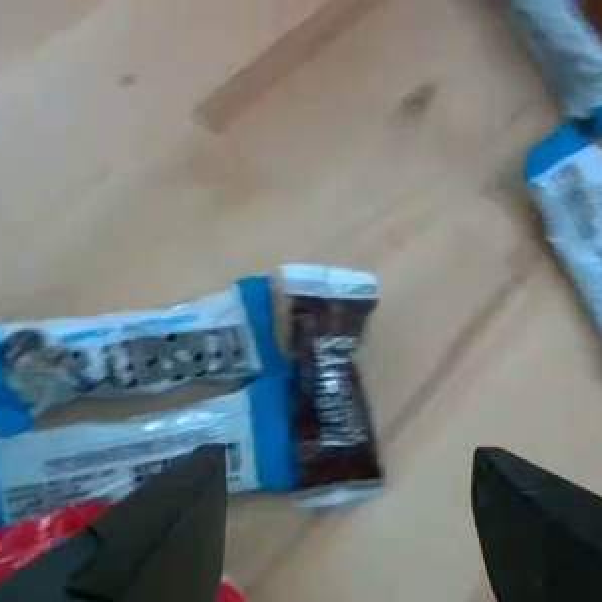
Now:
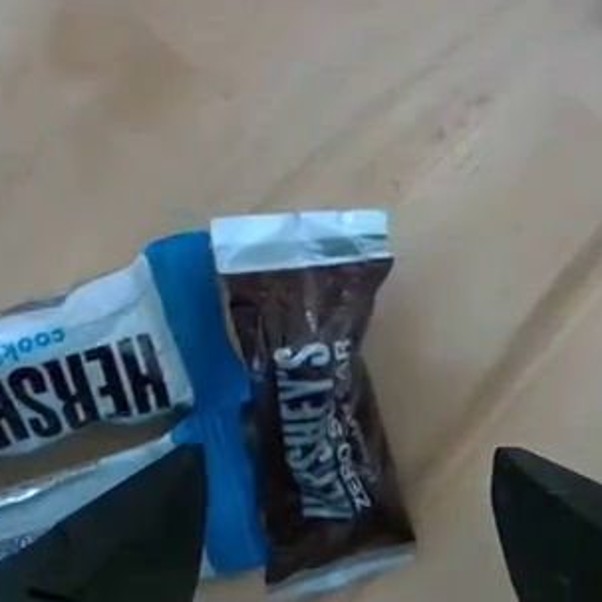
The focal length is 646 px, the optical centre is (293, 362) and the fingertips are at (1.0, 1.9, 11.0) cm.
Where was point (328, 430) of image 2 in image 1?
[340, 388]
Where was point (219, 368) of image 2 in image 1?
[274, 354]
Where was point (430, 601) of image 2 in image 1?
[394, 521]
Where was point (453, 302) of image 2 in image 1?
[407, 335]
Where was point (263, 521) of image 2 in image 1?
[298, 446]
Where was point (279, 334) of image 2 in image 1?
[316, 331]
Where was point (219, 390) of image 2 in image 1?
[274, 367]
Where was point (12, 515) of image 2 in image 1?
[143, 431]
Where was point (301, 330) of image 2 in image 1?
[328, 331]
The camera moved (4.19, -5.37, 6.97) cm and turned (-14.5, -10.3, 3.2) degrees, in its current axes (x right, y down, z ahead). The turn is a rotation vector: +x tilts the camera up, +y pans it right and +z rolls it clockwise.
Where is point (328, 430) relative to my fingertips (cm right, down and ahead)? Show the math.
Same point in image 1: (340, 388)
Lens distortion: small
Without the rotation = (340, 388) rotated by (14.5, 10.3, -3.2) degrees = (459, 214)
Disparity in y = 214 - 430 = -216 px
Pixels from centre = 214 - 362 = -148 px
Depth = (focal length · move down - pixels from centre · move ahead) / disparity = (646 · (-5.37) - (-148) · 6.97) / (-216) = (-3469.02 - (-1031.56)) / (-216) = -2437.46 / (-216) = 11.3 cm
Right of the camera = (x - centre x) · depth / focal length = (328 - 293) · 11.3 / 646 = 0.6 cm
Down from the camera = (y - centre y) · depth / focal length = (430 - 362) · 11.3 / 646 = 1.2 cm
From the fingertips = (right, down, depth) - fingertips = (0.6, 1.2, 11.3) - (1.0, 1.9, 11.0) = (-0.4, -0.7, 0.3) cm
Between the fingers? maybe
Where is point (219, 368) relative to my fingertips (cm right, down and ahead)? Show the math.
Same point in image 1: (274, 354)
Lens distortion: small
Without the rotation = (274, 354) rotated by (14.5, 10.3, -3.2) degrees = (388, 183)
Disparity in y = 183 - 368 = -185 px
Pixels from centre = 183 - 362 = -179 px
Depth = (focal length · move down - pixels from centre · move ahead) / disparity = (646 · (-5.37) - (-179) · 6.97) / (-185) = (-3469.02 - (-1247.63)) / (-185) = -2221.39 / (-185) = 12.0 cm
Right of the camera = (x - centre x) · depth / focal length = (219 - 293) · 12.0 / 646 = -1.4 cm
Down from the camera = (y - centre y) · depth / focal length = (368 - 362) · 12.0 / 646 = 0.1 cm
From the fingertips = (right, down, depth) - fingertips = (-1.4, 0.1, 12.0) - (1.0, 1.9, 11.0) = (-2.4, -1.8, 1.0) cm
Between the fingers? no
